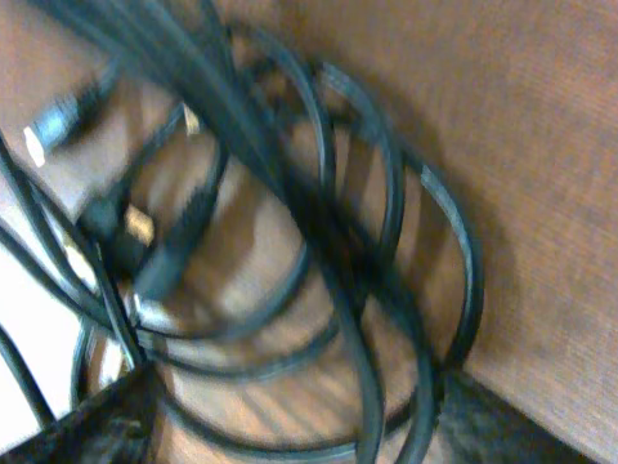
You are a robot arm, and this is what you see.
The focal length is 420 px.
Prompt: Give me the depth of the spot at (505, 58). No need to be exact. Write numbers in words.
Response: Five inches

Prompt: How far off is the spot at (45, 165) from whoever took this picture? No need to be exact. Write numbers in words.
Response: Seven inches

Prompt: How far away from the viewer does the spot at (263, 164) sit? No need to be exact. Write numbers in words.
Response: Six inches

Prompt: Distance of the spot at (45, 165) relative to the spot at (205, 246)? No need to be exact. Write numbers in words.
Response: Four inches

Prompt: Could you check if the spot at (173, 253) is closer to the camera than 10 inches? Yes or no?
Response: Yes

